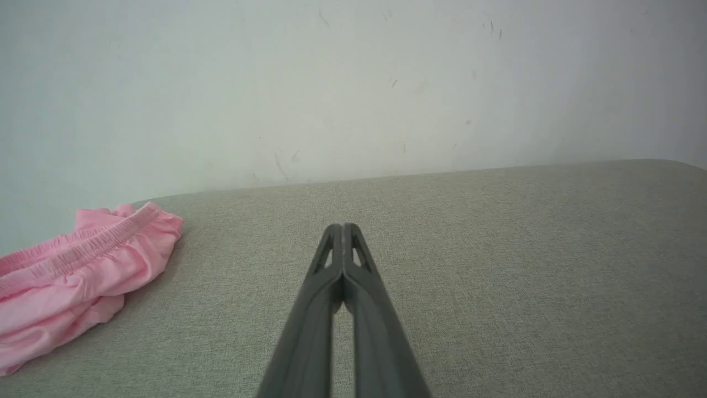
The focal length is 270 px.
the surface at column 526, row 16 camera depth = 17 in
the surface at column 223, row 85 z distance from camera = 18 in
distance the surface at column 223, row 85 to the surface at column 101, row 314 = 15 in
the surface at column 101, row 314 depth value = 9 in
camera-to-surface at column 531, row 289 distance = 9 in
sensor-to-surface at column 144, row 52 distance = 16 in
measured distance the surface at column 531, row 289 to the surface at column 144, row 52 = 24 in
